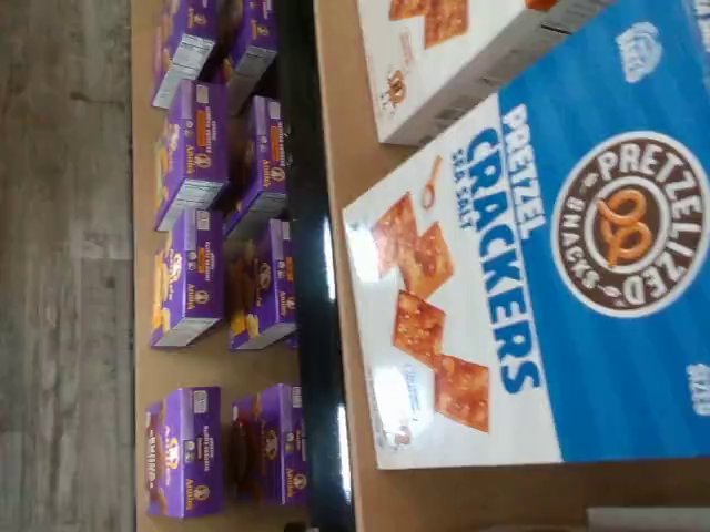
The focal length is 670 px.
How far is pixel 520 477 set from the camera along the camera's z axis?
0.382m

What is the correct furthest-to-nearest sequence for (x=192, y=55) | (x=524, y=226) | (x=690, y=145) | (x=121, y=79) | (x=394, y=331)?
(x=121, y=79) > (x=192, y=55) > (x=394, y=331) > (x=524, y=226) > (x=690, y=145)

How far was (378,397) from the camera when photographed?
13.28 inches

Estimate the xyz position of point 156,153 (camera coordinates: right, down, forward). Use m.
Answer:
(-0.311, -0.187, 1.007)

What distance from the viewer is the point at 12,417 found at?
0.925m

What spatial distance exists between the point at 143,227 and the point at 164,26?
303mm

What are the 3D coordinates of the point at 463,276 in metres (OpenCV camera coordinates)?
(0.041, -0.001, 0.275)

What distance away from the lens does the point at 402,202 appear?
31.8cm

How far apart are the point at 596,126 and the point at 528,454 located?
11.7 cm

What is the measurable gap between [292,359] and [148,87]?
1.651ft

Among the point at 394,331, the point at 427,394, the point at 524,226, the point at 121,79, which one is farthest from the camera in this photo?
the point at 121,79

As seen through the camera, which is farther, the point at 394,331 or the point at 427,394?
the point at 394,331

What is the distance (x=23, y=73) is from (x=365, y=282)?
96.5 centimetres

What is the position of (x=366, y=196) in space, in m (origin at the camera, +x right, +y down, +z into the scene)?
(0.001, -0.043, 0.350)

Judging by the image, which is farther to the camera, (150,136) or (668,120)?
(150,136)

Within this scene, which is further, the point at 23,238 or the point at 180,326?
the point at 23,238

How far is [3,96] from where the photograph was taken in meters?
1.049

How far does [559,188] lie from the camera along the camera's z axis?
23.2 cm

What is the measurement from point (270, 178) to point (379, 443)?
2.009 feet

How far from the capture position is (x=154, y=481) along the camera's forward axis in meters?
0.849

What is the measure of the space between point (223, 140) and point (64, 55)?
1.430 feet

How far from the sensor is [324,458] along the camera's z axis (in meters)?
0.374

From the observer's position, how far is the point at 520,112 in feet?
0.817
